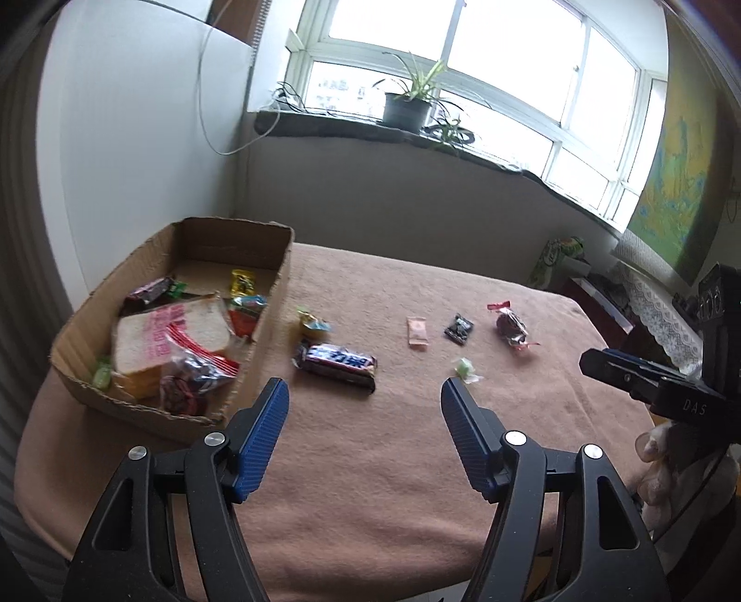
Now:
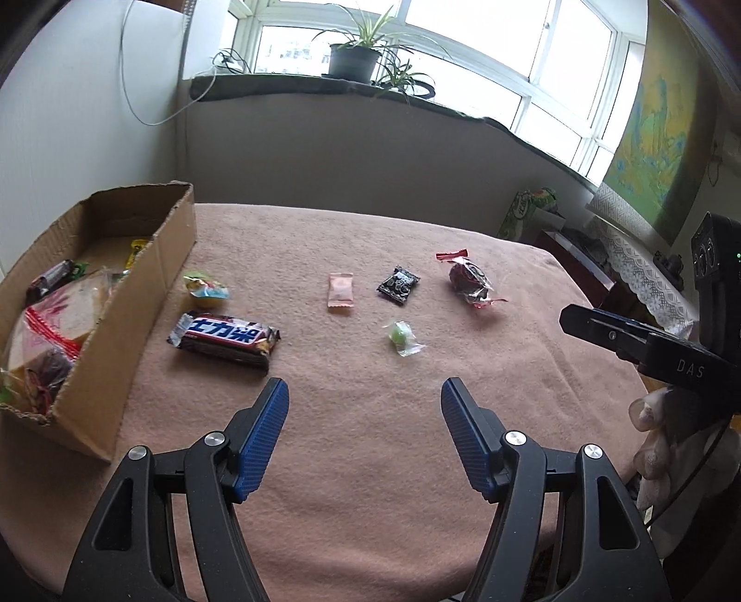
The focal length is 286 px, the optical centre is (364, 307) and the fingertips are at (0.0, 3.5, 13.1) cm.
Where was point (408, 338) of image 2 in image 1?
[469, 371]
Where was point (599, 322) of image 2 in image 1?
[615, 365]
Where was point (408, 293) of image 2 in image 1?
[466, 336]
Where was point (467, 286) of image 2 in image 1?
[509, 332]
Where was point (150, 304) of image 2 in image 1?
[268, 330]
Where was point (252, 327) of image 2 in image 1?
[360, 356]
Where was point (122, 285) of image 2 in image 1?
[267, 316]
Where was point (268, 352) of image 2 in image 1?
[374, 376]
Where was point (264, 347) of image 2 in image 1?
[373, 372]
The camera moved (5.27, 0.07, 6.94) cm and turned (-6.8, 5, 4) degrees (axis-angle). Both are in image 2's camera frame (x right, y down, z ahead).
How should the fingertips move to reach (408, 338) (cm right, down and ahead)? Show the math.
Match in image 1: (469, 371)
Lens distortion: too large to triangulate
Depth by eye ~ 21.9 cm
Right of the camera = (x - centre x) * depth / focal length = (408 - 364) * 21.9 / 286 = 3.4 cm
Down from the camera = (y - centre y) * depth / focal length = (338 - 307) * 21.9 / 286 = 2.4 cm
From the fingertips = (right, down, depth) - fingertips = (3.4, 2.4, 21.9) - (0.0, 3.5, 13.1) = (3.4, -1.1, 8.8) cm
Would the fingertips close on that exact spot? no
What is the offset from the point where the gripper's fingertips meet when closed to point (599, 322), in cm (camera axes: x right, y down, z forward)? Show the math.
Match in image 1: (615, 365)
Lens distortion: too large to triangulate
Depth by eye ~ 12.0 cm
Right of the camera ~ 13.1 cm
Down from the camera ~ 0.8 cm
From the fingertips = (right, down, depth) - fingertips = (13.1, 0.8, 12.0) - (0.0, 3.5, 13.1) = (13.1, -2.7, -1.1) cm
Would the fingertips close on that exact spot? no
